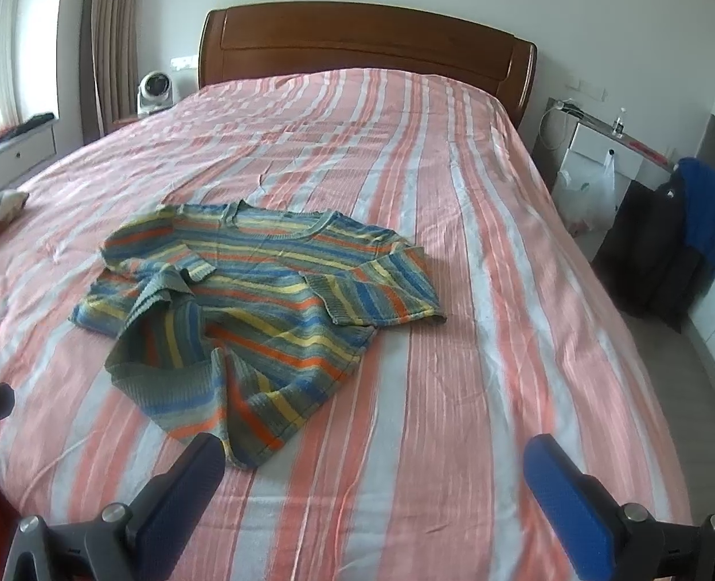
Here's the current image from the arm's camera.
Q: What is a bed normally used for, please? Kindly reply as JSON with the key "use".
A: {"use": "sleeping or resting"}
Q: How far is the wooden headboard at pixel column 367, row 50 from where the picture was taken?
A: 150.6 cm
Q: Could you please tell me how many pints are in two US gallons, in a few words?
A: 16 US pints
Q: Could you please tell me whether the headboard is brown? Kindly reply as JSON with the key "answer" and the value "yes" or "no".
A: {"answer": "yes"}
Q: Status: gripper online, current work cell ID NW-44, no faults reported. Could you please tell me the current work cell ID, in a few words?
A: NW-44
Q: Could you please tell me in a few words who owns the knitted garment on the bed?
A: Can't tell from the photo.
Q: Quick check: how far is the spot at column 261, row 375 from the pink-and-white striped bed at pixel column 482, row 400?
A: 21.1 cm
